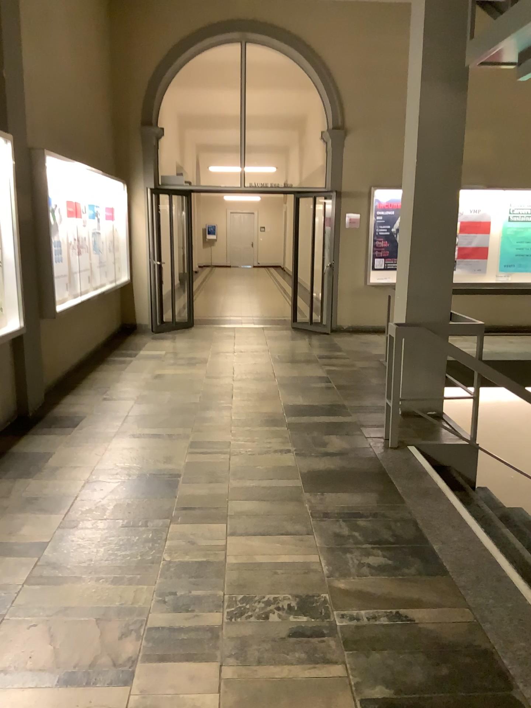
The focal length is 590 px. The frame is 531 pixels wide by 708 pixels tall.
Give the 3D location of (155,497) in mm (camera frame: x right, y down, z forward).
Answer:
(-638, 884, 3434)

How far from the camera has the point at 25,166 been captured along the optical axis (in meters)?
4.51

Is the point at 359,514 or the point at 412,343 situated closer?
the point at 359,514

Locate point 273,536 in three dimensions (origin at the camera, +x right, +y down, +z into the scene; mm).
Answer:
(49, 978, 3027)

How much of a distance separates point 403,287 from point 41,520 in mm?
2880

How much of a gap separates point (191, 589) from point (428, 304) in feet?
9.05

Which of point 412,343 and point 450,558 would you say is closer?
point 450,558

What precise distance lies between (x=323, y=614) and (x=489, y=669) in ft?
2.11

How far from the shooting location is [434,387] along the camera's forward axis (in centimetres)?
446

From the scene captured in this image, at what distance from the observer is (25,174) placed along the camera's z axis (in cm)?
451

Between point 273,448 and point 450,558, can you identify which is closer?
point 450,558

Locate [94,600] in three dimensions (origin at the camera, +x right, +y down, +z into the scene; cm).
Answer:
(-72, 107, 248)

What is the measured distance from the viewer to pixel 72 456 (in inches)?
158

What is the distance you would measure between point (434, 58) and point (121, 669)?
3980 millimetres

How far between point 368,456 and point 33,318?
2.78 m

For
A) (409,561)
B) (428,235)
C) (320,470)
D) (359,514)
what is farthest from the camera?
(428,235)

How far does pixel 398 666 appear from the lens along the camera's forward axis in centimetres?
214

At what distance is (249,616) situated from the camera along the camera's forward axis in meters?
2.39

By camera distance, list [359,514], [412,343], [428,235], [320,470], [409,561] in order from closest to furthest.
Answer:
[409,561] → [359,514] → [320,470] → [412,343] → [428,235]

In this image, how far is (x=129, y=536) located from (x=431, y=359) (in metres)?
2.48

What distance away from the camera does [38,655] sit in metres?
2.17

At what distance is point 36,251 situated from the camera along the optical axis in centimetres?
469

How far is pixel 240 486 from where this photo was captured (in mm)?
3613
